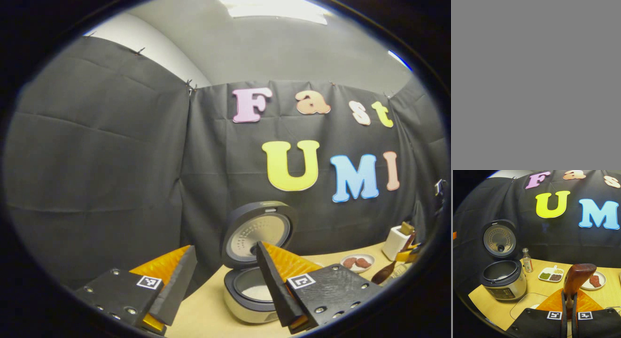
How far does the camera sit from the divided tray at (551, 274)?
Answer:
Roughly 55.3 cm.
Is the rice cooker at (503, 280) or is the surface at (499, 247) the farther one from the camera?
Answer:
That would be the surface at (499, 247).
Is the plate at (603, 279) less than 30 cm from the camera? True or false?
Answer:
False
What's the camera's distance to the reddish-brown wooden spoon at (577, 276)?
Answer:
The camera is 8.2 cm from the reddish-brown wooden spoon at (577, 276).
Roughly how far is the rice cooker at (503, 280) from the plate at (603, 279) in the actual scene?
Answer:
Around 52.9 cm.
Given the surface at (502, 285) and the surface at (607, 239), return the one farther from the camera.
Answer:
The surface at (607, 239) lies farther out.
